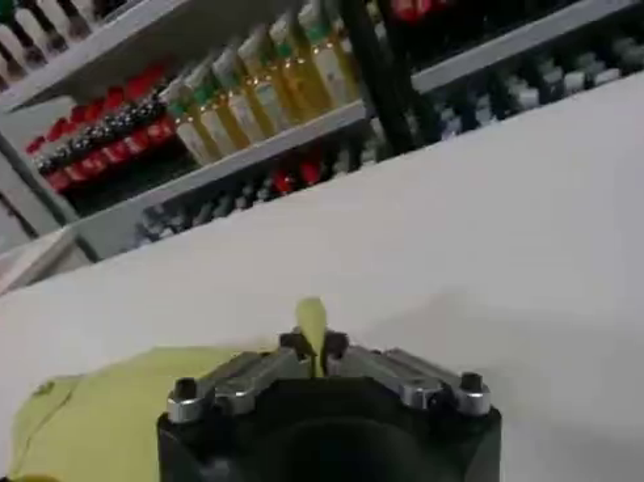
the spot at pixel [453, 415] distance from lens:
13.5 cm
the spot at pixel [552, 297] distance from lens:
22.3 cm
the spot at pixel [535, 315] distance from lens:
21.9 cm
the spot at pixel [480, 160] distance from lens:
36.4 cm
the spot at pixel [433, 300] distance from lens:
25.7 cm
the spot at pixel [179, 364] distance from lens:
30.1 cm
distance from camera to the spot at pixel [600, 358]:
18.7 cm
